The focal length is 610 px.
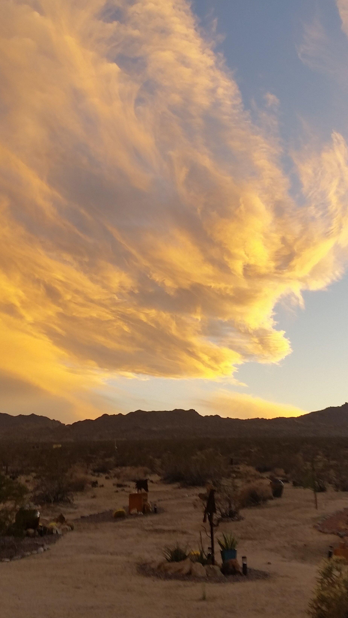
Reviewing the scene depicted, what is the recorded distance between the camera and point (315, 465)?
42482 mm

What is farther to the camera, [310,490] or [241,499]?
[310,490]

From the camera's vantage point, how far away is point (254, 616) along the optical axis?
34.1 ft

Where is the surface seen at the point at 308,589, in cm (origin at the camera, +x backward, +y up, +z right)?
(-1221, -546, 260)

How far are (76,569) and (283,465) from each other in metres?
32.9

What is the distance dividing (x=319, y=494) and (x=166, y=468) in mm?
15253

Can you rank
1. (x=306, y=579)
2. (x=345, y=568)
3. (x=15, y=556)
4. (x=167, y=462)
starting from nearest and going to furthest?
(x=345, y=568) < (x=306, y=579) < (x=15, y=556) < (x=167, y=462)

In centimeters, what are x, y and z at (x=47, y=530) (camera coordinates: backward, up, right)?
(-1956, -690, -392)

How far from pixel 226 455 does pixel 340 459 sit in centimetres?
1006

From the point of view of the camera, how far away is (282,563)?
50.5ft

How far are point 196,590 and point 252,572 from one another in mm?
2071

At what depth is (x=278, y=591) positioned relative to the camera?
1206 cm

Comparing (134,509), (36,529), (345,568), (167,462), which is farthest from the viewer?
(167,462)

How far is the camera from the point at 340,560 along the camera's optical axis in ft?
42.7

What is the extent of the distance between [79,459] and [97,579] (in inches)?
1554

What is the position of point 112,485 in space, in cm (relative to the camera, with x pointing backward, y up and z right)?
(-3696, -1048, -361)

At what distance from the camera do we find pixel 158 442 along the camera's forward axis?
69.6 meters

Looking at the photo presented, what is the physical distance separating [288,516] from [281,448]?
37246 millimetres

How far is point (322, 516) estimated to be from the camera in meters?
22.5

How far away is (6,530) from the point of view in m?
17.9

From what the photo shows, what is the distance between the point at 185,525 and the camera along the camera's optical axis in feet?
70.3

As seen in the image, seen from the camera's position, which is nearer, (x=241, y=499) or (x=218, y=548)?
(x=218, y=548)

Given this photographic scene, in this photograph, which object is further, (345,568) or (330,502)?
(330,502)
